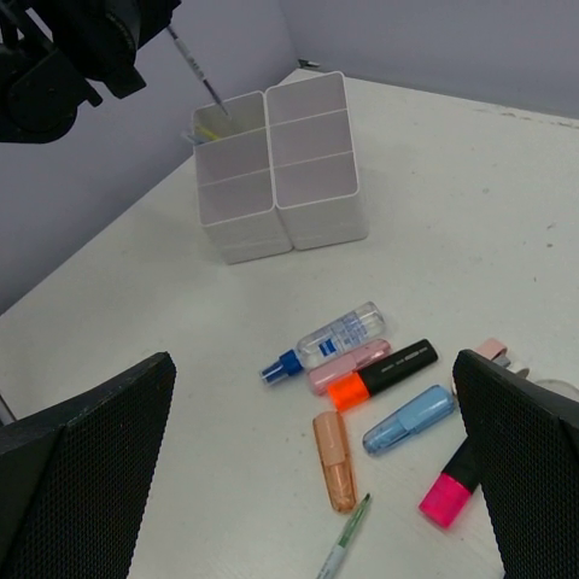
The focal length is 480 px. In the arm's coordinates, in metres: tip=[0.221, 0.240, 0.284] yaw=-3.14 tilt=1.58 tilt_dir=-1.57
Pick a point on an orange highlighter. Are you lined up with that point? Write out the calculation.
Orange highlighter: at (381, 375)
Going straight down, the gripper lands at: (417, 547)
Offset right in the picture ≈ -0.012 m
Offset up in the picture ≈ 0.138 m
Picture right, in the arm's axes = (cos(yaw), sin(yaw)) = (cos(-3.14), sin(-3.14)) = (-1.000, -0.002)
Picture up, in the arm's axes = (-sin(yaw), cos(yaw)) = (0.002, -1.000)
Move = offset right · picture right + offset up · picture up = -0.012 · (-1.000, -0.002) + 0.138 · (0.002, -1.000) = (0.012, -0.138) m
Target = tip + move = (0.221, 0.240) + (0.012, -0.138) = (0.233, 0.102) m
Length of the move = √(0.012² + (-0.138)²) = 0.139 m
Lined up (within 0.02 m)? 0.139 ≥ 0.02, so no
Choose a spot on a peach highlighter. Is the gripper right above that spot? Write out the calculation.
Peach highlighter: at (333, 461)
Going straight down, the gripper lands at: (417, 547)
Offset right in the picture ≈ -0.059 m
Offset up in the picture ≈ 0.065 m
Picture right, in the arm's axes = (cos(yaw), sin(yaw)) = (cos(-3.14), sin(-3.14)) = (-1.000, -0.002)
Picture up, in the arm's axes = (-sin(yaw), cos(yaw)) = (0.002, -1.000)
Move = offset right · picture right + offset up · picture up = -0.059 · (-1.000, -0.002) + 0.065 · (0.002, -1.000) = (0.059, -0.065) m
Target = tip + move = (0.221, 0.240) + (0.059, -0.065) = (0.280, 0.175) m
Length of the move = √(0.059² + (-0.065)²) = 0.088 m
Lined up (within 0.02 m)? 0.088 ≥ 0.02, so no
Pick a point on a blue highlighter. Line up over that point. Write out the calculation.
Blue highlighter: at (408, 417)
Going straight down, the gripper lands at: (417, 547)
Offset right in the picture ≈ 0.006 m
Offset up in the picture ≈ 0.096 m
Picture right, in the arm's axes = (cos(yaw), sin(yaw)) = (cos(-3.14), sin(-3.14)) = (-1.000, -0.002)
Picture up, in the arm's axes = (-sin(yaw), cos(yaw)) = (0.002, -1.000)
Move = offset right · picture right + offset up · picture up = 0.006 · (-1.000, -0.002) + 0.096 · (0.002, -1.000) = (-0.006, -0.096) m
Target = tip + move = (0.221, 0.240) + (-0.006, -0.096) = (0.215, 0.144) m
Length of the move = √((-0.006)² + (-0.096)²) = 0.096 m
Lined up already (within 0.02 m)? 0.096 ≥ 0.02, so no
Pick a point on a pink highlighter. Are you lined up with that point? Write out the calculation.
Pink highlighter: at (448, 489)
Going straight down, the gripper lands at: (417, 547)
Offset right in the picture ≈ 0.029 m
Offset up in the picture ≈ 0.034 m
Picture right, in the arm's axes = (cos(yaw), sin(yaw)) = (cos(-3.14), sin(-3.14)) = (-1.000, -0.002)
Picture up, in the arm's axes = (-sin(yaw), cos(yaw)) = (0.002, -1.000)
Move = offset right · picture right + offset up · picture up = 0.029 · (-1.000, -0.002) + 0.034 · (0.002, -1.000) = (-0.029, -0.034) m
Target = tip + move = (0.221, 0.240) + (-0.029, -0.034) = (0.192, 0.206) m
Length of the move = √((-0.029)² + (-0.034)²) = 0.045 m
Lined up (within 0.02 m)? 0.045 ≥ 0.02, so no
